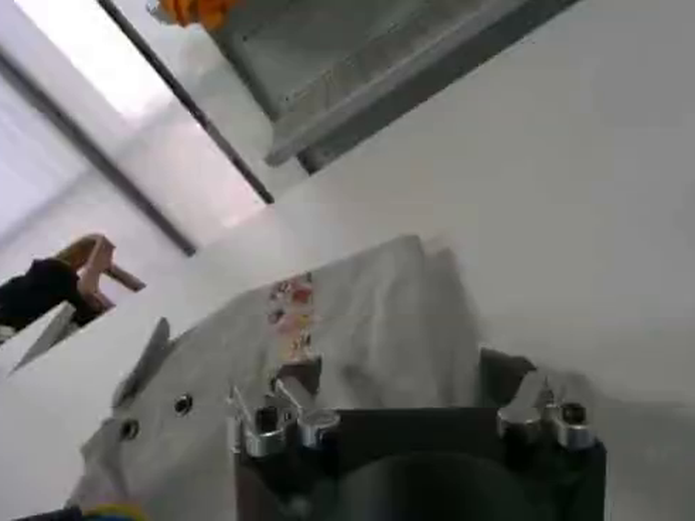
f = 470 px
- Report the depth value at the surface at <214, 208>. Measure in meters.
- Roughly 1.896 m.
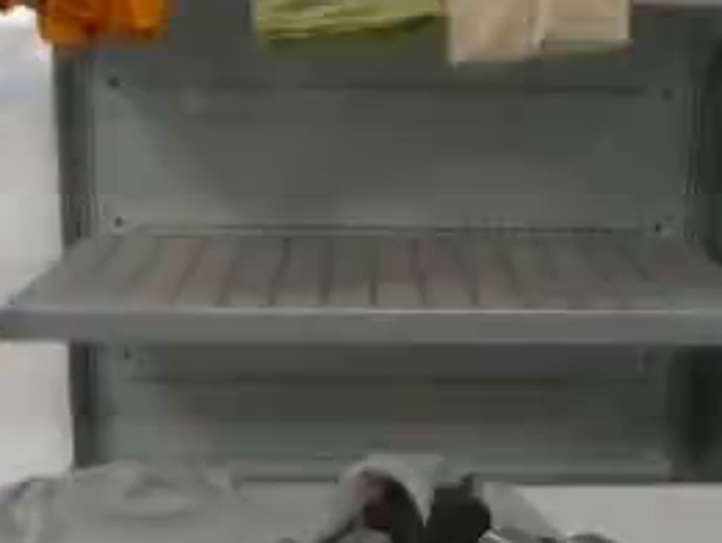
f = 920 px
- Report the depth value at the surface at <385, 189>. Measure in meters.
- Roughly 1.345 m.
